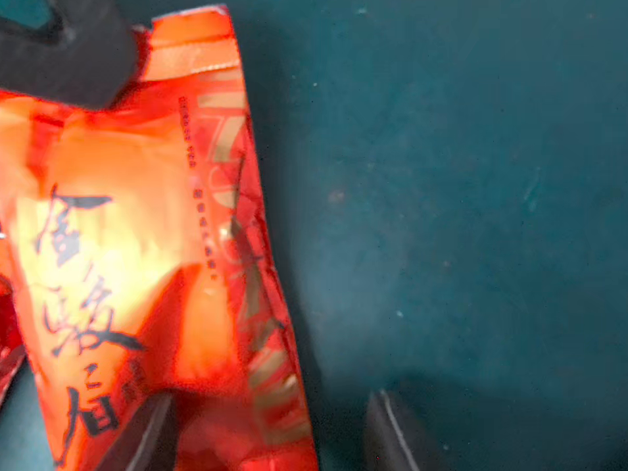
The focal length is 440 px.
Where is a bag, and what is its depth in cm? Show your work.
Position in the image: (126, 191)
Edges: (17, 307), (271, 258)
Apparent span = √((271 - 17)² + (307 - 258)²) = 259 px
Real span ≈ 5.2 cm
Distance from the camera = focal length · real span / apparent span = 440 · 5.2 / 259 = 8.8 cm
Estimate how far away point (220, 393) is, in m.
0.09
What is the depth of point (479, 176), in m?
0.11
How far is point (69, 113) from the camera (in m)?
0.09
